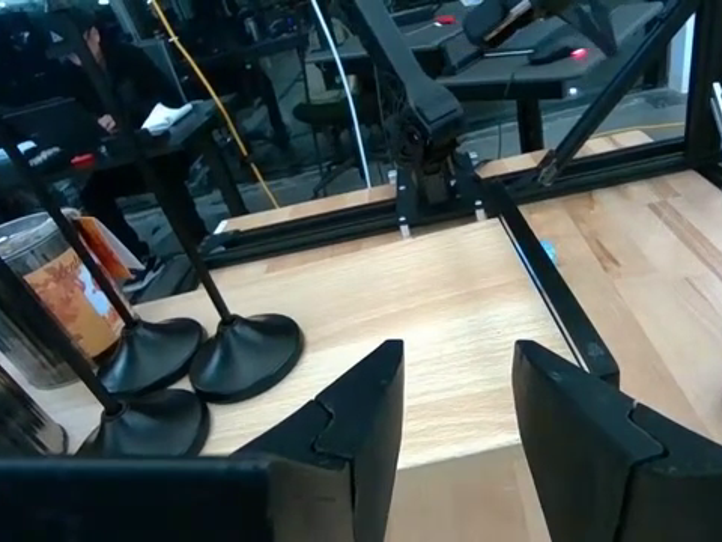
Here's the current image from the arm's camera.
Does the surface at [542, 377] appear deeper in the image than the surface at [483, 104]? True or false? false
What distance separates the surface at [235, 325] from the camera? 0.29 m
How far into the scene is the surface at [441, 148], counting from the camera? 0.63 m
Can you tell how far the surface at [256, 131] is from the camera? 3.42 m
